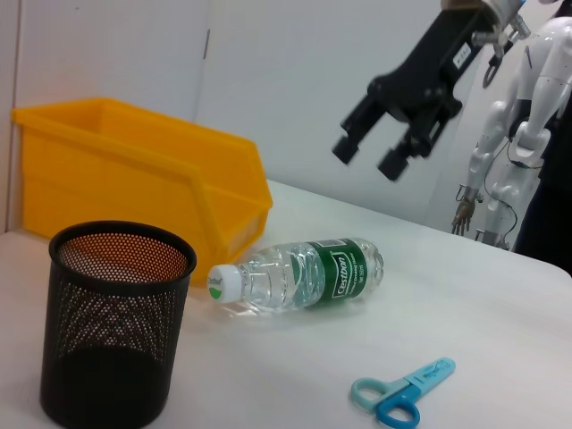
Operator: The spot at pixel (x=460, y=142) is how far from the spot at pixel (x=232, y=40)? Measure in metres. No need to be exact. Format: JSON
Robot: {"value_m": 1.82}
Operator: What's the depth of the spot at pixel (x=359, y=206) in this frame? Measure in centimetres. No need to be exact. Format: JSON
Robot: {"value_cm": 90}
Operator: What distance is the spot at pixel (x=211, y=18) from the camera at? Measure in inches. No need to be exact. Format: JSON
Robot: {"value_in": 34}
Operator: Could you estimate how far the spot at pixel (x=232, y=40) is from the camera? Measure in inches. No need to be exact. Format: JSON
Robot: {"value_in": 34}
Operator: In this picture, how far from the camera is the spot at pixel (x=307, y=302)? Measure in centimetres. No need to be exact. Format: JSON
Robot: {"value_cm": 47}
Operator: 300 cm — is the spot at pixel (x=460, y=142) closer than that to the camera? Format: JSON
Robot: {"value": true}
